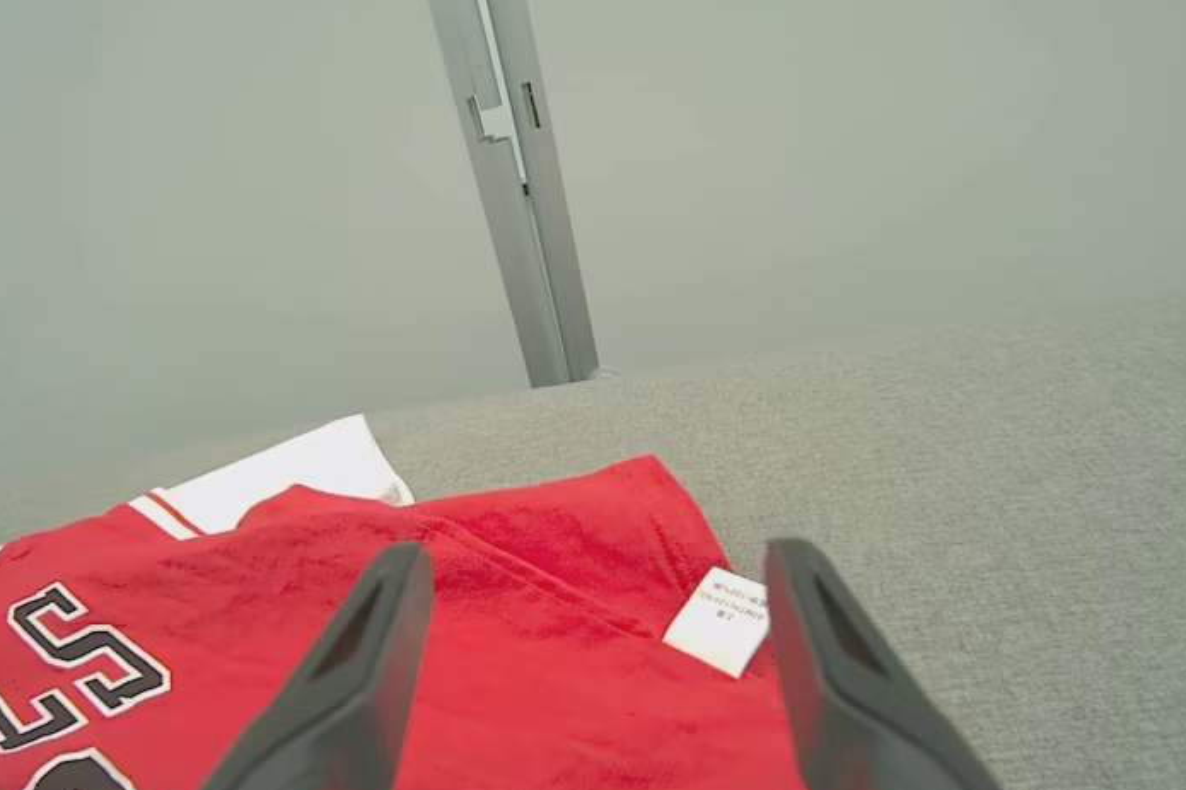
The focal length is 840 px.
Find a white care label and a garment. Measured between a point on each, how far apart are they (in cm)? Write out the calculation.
White care label: pixel (722, 623), depth ≈ 25.3 cm
Garment: pixel (46, 683), depth ≈ 28.9 cm
Difference across the image ≈ 22.8 cm
Depth difference = 28.9 − 25.3 = 3.6 cm
Total distance = √(difference across the image² + depth difference²) = √(22.8² + 3.6²) = 23.1 cm
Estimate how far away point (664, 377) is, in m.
0.478
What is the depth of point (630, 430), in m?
0.413
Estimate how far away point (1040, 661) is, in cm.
24.1
